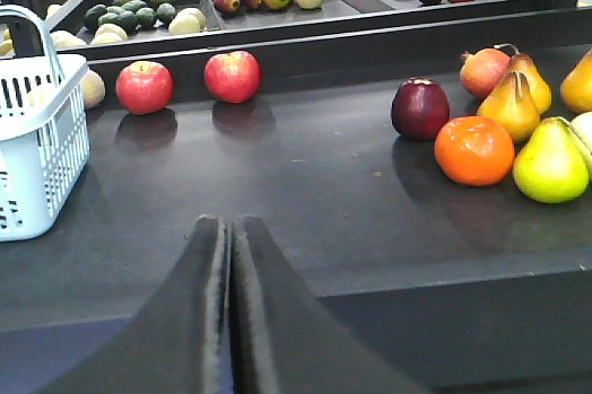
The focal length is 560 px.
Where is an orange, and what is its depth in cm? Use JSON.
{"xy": [472, 146], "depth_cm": 62.8}
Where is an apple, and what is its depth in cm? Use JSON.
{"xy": [144, 85], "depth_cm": 94.0}
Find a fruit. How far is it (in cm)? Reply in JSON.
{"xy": [419, 106], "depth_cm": 73.8}
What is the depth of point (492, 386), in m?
0.437
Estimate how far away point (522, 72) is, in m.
0.755
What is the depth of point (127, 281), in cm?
55.3
